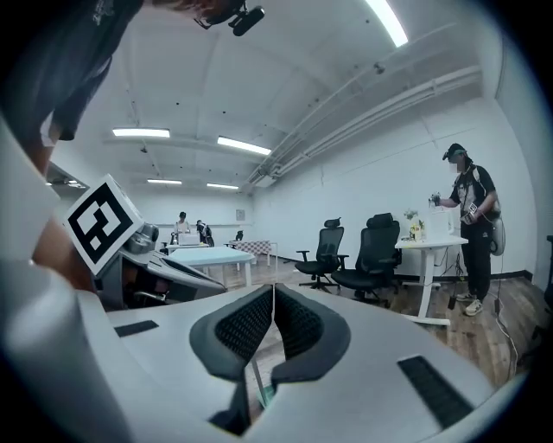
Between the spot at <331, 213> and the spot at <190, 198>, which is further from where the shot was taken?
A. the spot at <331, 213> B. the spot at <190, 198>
B.

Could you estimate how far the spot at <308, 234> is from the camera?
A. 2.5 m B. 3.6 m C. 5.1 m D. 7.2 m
B.

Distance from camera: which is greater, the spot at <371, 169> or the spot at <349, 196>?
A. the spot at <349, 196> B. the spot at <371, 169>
A.

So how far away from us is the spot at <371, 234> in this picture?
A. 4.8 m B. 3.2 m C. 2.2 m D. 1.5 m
D.

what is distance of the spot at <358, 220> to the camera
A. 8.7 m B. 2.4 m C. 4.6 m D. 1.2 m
B.

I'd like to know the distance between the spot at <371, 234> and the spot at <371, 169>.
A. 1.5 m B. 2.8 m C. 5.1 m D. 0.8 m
A.

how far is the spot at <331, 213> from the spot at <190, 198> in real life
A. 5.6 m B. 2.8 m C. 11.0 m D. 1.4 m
A.

